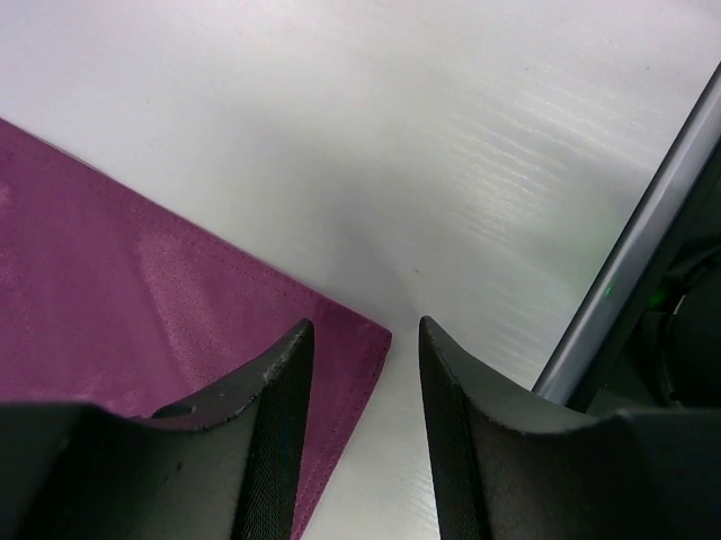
**Between the spot at pixel <470, 181> and the spot at pixel <631, 383>, what's the distance? In cm, please.**
8.4 centimetres

**what depth is the spot at pixel <647, 217> at
In cm, please.**
14.7 centimetres

**How far does the spot at pixel <686, 158> lie from the point of view of this shot? In cm, please.**
14.6 centimetres

**Find the real distance, not the image one, between the spot at pixel <452, 182> and the spot at pixel <658, 84>. In cm, please.**
7.7 centimetres

**Less than 30 centimetres from the camera: is that where the spot at pixel <631, 383> is? (yes/no)**
yes

**Does the spot at pixel <406, 164> lie beyond 38 centimetres of the camera? (yes/no)**
no

